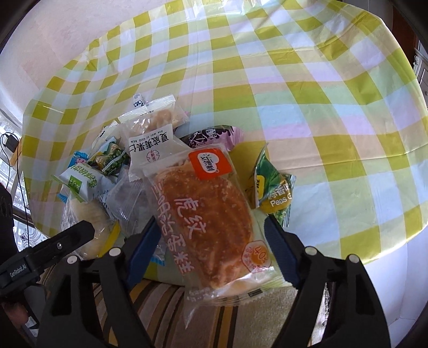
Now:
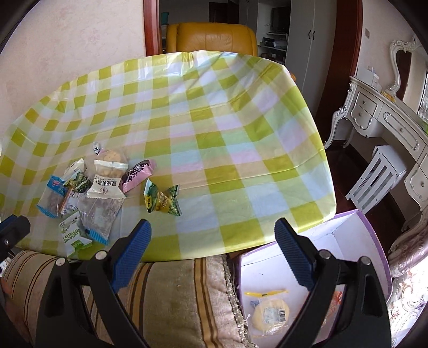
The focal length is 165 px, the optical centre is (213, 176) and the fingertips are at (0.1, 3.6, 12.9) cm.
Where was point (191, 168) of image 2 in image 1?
[295, 133]
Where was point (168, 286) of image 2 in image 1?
[267, 338]
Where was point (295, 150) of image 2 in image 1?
[406, 130]
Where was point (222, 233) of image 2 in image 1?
[341, 250]
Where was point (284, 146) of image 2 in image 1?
[395, 121]
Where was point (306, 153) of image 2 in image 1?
[417, 138]
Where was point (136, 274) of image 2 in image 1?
[215, 321]
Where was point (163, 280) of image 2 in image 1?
[260, 330]
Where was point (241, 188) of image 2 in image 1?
[363, 176]
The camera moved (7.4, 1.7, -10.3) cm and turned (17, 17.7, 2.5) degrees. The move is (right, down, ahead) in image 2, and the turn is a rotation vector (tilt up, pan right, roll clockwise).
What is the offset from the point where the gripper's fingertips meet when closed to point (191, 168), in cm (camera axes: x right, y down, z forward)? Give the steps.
Match in image 1: (295, 133)
Lens distortion: too large to triangulate
Depth ≈ 29.5 cm
Right of the camera = (x − centre x) × depth ÷ focal length = (191 − 213) × 29.5 ÷ 165 = -3.9 cm
Down from the camera = (y − centre y) × depth ÷ focal length = (168 − 176) × 29.5 ÷ 165 = -1.4 cm
From the fingertips = (right, down, depth) − fingertips = (-3.9, -1.4, 29.5) − (0.1, 3.6, 12.9) = (-4.0, -5.0, 16.6) cm
Is that point where the fingertips would close? no
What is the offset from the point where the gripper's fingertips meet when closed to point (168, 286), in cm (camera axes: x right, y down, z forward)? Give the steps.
Match in image 1: (267, 338)
Lens distortion: too large to triangulate
Depth ≈ 14.3 cm
Right of the camera ≈ -4.8 cm
Down from the camera ≈ 11.8 cm
From the fingertips = (right, down, depth) − fingertips = (-4.8, 11.8, 14.3) − (0.1, 3.6, 12.9) = (-4.9, 8.2, 1.4) cm
Is that point where the fingertips would close? no
